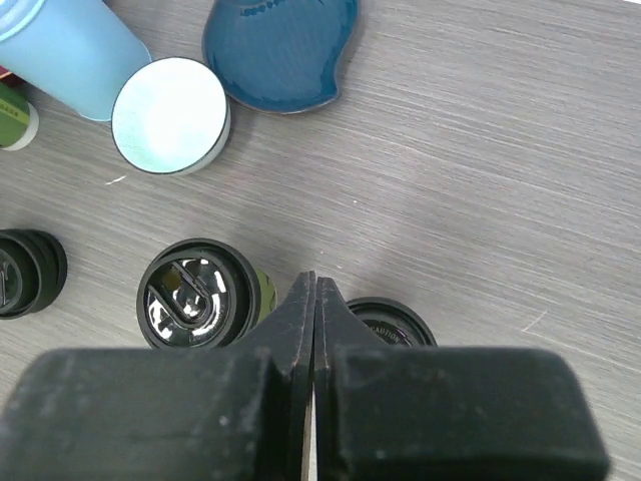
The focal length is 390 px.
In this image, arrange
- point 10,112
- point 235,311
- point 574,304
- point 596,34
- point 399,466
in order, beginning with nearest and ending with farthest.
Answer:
point 399,466 < point 235,311 < point 574,304 < point 596,34 < point 10,112

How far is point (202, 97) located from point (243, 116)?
1.79 inches

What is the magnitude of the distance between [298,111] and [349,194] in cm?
9.0

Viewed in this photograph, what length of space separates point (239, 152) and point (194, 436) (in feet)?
1.286

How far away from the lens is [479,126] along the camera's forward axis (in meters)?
0.369

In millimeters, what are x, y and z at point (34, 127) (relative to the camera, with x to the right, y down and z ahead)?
(-321, -125, 433)

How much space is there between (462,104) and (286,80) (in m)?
0.173

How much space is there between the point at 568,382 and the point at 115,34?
0.454 meters

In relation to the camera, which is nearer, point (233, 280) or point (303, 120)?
point (233, 280)

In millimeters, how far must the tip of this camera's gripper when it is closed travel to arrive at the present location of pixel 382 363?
116

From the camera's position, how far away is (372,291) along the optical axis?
0.363 metres

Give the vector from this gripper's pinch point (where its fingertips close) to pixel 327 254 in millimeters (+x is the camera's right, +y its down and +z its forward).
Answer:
(8, -5, 224)

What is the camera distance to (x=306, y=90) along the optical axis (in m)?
0.382

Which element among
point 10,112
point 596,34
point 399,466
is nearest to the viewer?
point 399,466

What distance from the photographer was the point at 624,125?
35.1cm

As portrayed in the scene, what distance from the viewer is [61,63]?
336 mm

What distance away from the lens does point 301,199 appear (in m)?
0.384

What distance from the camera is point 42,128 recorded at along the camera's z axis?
43.9cm

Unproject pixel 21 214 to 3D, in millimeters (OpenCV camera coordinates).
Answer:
(-331, -28, 427)

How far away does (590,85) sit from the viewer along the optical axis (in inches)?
14.17

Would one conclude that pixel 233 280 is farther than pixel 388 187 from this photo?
No

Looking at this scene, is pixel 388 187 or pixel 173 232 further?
pixel 173 232

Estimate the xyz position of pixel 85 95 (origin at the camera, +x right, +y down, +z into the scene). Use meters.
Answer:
(-0.231, -0.141, 0.380)

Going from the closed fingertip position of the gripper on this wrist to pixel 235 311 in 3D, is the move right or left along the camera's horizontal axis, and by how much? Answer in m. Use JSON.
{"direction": "left", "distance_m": 0.053}

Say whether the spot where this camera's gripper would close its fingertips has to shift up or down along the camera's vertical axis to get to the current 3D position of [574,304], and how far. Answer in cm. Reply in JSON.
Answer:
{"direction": "down", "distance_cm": 3.8}

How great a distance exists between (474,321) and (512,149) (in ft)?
0.531

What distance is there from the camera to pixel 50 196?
1.395 ft
